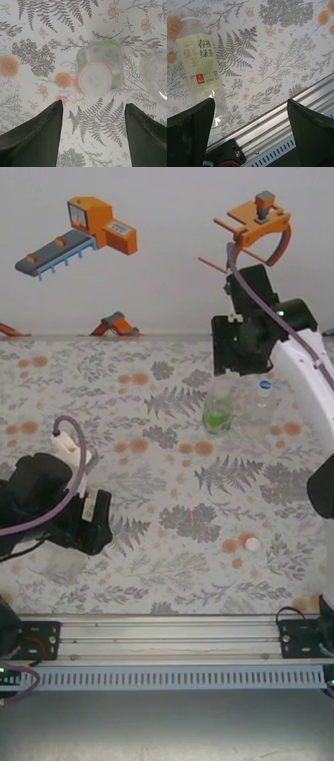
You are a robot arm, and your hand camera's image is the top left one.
Hey, how wide's the round white cap at (95, 79) (cm)? Return JSON. Answer: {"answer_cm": 3.3}
Calculate the distance from the green bottle at (97, 68) to the round white cap at (95, 79). Give it in cm. Return JSON. Answer: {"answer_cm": 1.2}
Tell me how far into the scene the green bottle at (97, 68) sits, measured from the camera. Give it in cm. Return JSON. Answer: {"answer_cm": 18.9}
